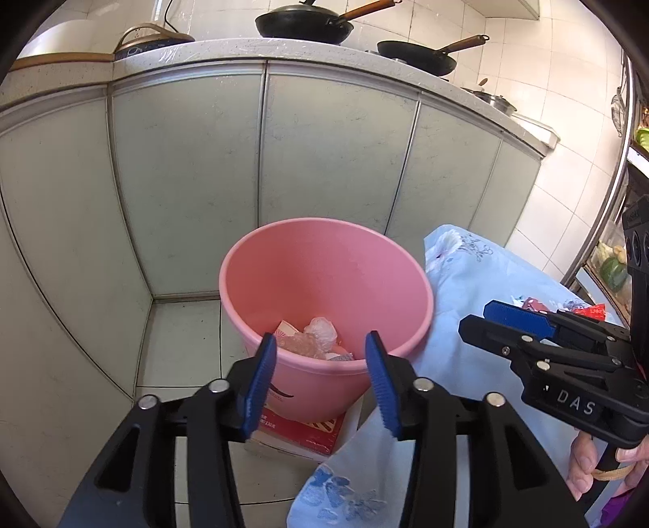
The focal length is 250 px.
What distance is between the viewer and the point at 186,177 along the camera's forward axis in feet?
1.657

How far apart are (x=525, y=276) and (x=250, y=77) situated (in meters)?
0.662

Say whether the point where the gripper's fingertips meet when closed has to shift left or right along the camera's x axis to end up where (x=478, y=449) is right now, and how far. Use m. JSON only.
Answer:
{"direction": "right", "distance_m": 0.049}

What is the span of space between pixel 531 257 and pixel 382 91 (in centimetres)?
101.4

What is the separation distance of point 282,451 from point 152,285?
2.136 ft

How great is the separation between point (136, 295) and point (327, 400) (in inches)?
25.73

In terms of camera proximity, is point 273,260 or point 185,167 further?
point 185,167

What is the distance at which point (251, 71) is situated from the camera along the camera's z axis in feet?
1.263

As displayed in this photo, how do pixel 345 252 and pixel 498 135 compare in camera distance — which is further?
pixel 498 135

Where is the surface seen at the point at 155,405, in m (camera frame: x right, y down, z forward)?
(-0.057, 0.044, 0.063)

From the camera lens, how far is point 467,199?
77.3cm

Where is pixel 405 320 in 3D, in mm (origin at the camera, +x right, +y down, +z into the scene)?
(97, 53, 280)

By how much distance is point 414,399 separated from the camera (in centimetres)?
7.3

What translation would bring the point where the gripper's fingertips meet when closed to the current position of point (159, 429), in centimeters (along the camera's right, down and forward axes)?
(-5.1, 1.4, -7.5)

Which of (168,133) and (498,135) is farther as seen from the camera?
(498,135)

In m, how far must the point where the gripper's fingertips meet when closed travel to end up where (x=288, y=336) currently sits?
0.276

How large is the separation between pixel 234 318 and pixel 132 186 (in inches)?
21.81

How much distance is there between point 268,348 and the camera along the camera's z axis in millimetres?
105

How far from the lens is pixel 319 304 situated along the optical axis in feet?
1.365

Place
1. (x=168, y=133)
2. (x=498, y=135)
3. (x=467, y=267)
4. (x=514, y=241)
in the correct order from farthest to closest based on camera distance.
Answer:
(x=514, y=241)
(x=498, y=135)
(x=168, y=133)
(x=467, y=267)

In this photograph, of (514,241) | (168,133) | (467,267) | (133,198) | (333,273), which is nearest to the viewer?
(467,267)

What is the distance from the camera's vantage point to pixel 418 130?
0.568 meters

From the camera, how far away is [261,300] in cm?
34.2

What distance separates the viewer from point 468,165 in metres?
0.677

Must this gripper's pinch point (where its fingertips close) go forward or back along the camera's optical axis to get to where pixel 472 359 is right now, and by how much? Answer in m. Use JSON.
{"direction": "forward", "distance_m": 0.072}

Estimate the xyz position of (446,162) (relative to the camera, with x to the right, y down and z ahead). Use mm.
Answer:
(388, -353, 655)

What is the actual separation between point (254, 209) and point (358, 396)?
0.519 meters
